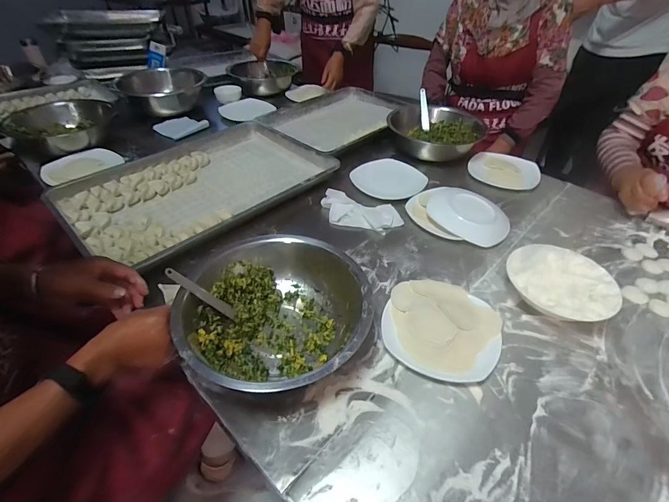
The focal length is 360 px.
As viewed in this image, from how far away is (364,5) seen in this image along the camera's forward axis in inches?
51.18

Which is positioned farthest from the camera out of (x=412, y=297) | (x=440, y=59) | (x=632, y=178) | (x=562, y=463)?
(x=440, y=59)

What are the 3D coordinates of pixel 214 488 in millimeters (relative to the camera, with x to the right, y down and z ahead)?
(-311, 613, 919)

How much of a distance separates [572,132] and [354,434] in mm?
1925

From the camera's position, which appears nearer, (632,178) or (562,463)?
(562,463)

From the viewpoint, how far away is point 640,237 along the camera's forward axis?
79.6 cm

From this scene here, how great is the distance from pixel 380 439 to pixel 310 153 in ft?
2.440

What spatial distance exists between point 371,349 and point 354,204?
0.391m

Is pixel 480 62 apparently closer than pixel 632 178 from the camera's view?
No

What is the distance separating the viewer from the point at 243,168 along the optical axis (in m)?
0.960

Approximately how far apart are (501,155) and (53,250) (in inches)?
48.68

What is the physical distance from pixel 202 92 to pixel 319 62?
1.637ft

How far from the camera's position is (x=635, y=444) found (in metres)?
0.463

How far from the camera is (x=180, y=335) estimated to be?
18.91 inches

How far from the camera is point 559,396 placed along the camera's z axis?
509mm

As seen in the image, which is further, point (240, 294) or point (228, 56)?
point (228, 56)

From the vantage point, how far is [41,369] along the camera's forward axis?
0.471 metres

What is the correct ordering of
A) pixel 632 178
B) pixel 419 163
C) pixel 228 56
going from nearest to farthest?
1. pixel 632 178
2. pixel 419 163
3. pixel 228 56

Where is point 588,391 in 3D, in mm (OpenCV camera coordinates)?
(367, 204, 515)

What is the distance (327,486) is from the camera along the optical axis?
1.387 feet

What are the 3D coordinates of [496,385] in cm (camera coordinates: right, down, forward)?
(23.5, 19.6, 51.7)

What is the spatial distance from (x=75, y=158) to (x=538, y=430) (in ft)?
3.485

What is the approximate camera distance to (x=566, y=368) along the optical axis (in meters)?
0.542
